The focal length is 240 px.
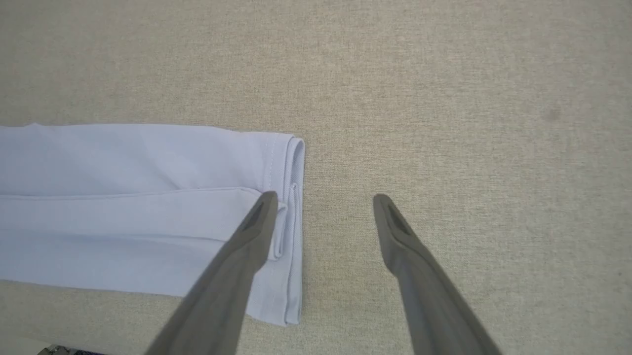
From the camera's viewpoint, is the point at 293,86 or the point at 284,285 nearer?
the point at 284,285

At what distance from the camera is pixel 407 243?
3.20 inches

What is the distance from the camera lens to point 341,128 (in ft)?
0.612

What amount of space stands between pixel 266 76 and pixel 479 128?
16.9cm

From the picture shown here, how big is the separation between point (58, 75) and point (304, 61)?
0.836 feet

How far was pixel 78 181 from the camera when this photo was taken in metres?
0.196

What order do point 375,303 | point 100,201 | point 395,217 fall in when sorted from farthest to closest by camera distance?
1. point 100,201
2. point 375,303
3. point 395,217

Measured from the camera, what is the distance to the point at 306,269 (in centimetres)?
17.5

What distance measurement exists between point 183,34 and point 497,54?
26.9cm

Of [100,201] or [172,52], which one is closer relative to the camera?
[100,201]

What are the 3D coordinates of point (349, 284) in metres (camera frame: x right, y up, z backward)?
(0.024, -0.076, -0.171)

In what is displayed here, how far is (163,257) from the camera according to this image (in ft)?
0.605

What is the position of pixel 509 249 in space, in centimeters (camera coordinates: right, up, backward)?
(13.2, -5.0, -16.3)

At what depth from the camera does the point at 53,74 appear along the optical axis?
23.4 centimetres

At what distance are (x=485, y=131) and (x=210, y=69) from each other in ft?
0.743

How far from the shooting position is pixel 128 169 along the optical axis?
19.2 cm

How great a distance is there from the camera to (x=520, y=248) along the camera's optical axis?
0.162 metres

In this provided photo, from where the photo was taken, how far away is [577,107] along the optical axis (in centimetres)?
17.3

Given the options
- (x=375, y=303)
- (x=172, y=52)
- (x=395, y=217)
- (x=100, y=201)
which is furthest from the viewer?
(x=172, y=52)

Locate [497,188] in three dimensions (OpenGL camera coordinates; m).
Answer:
(0.127, -0.008, -0.169)

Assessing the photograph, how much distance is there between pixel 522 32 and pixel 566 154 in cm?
10.2

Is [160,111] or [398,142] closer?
[398,142]

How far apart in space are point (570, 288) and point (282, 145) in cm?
22.1
